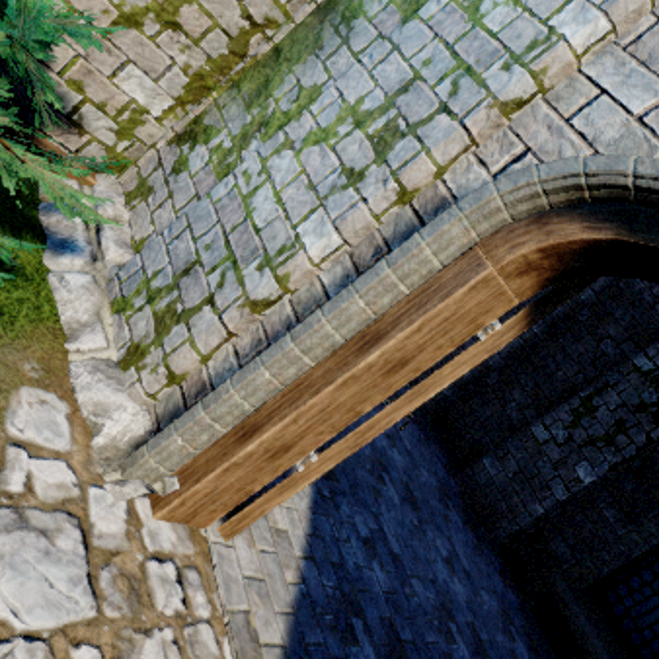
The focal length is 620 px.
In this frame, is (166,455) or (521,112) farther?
(166,455)

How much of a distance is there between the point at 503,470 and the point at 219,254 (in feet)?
17.8

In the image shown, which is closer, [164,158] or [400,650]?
[400,650]

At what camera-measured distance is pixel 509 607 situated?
21.2 feet

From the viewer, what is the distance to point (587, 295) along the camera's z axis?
7884mm

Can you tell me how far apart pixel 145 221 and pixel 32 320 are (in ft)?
3.90

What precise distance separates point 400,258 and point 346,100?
1.15 meters

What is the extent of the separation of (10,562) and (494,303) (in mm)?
2205

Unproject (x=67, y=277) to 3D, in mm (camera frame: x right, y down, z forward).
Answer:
(-1476, -286, 3818)

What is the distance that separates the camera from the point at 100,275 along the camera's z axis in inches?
156

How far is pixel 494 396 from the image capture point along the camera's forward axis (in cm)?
836

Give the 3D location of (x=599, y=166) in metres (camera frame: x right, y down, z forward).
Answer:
(1.03, -0.61, 2.27)

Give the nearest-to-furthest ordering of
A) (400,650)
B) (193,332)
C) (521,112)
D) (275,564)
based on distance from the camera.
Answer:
1. (521,112)
2. (193,332)
3. (275,564)
4. (400,650)

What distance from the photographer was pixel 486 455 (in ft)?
25.7

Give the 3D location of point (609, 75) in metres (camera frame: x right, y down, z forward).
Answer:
(1.20, -1.08, 2.58)

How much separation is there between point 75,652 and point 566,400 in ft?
21.9

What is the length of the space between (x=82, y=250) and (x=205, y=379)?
136cm

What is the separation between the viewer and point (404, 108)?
3063 mm

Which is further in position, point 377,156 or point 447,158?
point 377,156

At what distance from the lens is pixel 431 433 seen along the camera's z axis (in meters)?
8.36

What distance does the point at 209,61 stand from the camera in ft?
14.4

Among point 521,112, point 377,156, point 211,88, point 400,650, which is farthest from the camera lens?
point 211,88

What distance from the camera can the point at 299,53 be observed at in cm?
417
